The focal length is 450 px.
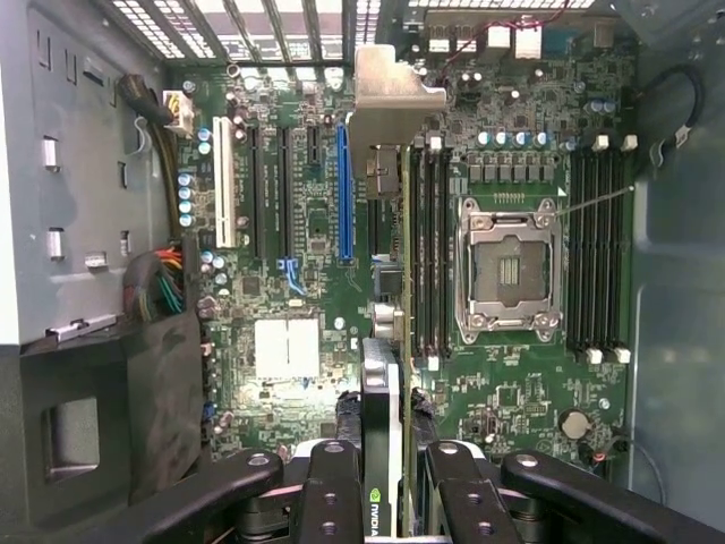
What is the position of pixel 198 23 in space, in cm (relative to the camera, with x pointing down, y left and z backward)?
(-14.1, 9.0, -24.5)

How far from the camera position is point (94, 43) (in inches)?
8.73

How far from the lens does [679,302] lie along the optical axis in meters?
0.279

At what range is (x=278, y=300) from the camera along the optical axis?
0.315 metres

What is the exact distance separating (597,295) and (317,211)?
8.22 inches

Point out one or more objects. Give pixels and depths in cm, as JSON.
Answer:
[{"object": "gpu", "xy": [381, 392], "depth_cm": 13.5}, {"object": "open CPU socket", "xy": [508, 266], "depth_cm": 31.6}]

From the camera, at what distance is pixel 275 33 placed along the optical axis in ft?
0.850

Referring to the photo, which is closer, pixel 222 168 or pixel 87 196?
pixel 87 196

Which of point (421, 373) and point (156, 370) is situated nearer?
point (156, 370)

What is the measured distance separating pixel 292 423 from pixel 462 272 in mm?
163

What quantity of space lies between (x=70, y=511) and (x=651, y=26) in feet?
1.242

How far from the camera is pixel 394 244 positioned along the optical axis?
0.311m

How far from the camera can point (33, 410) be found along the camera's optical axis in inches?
6.68

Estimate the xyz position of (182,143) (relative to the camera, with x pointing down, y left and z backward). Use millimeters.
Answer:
(-92, 123, -305)

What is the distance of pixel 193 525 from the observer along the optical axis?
7.9 centimetres

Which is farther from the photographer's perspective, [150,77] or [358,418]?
[150,77]

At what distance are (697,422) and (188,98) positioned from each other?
383 mm

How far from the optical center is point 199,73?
0.302m
